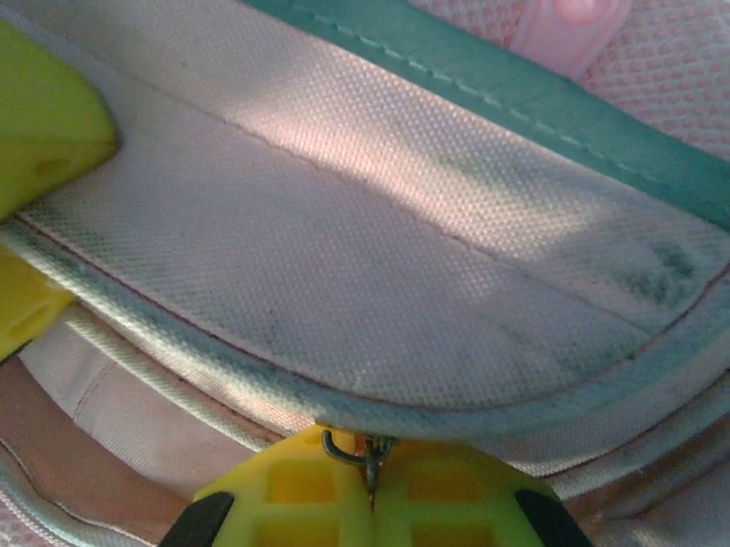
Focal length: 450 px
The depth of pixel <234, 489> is 64 mm.
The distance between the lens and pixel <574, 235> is 76 mm.
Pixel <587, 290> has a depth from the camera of 76 mm.
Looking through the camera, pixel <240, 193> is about 83 mm away.
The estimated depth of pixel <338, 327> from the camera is 75 mm.
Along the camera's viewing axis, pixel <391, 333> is 74 mm out.
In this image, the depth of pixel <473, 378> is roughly 73 mm.
